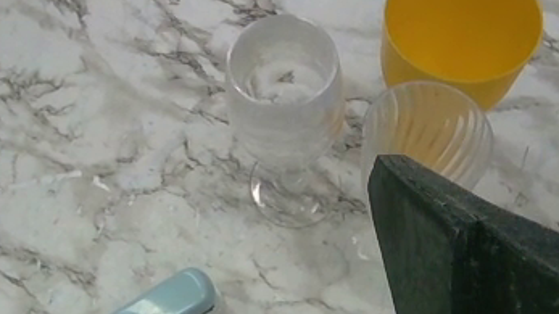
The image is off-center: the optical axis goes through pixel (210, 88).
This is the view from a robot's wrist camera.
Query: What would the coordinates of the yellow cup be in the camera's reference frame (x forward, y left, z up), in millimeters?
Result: 377, -150, 40
